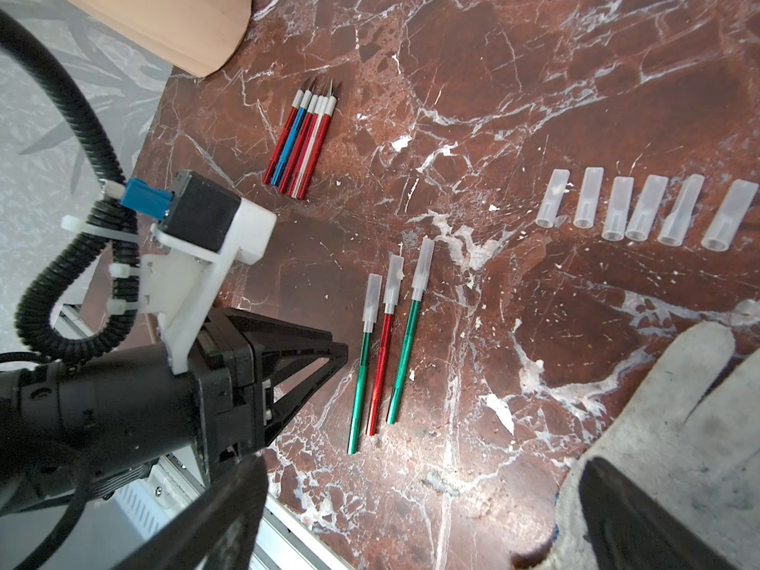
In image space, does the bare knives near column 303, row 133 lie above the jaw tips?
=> yes
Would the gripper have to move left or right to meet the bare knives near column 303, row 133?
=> left
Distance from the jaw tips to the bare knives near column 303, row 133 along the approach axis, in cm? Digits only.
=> 34.4
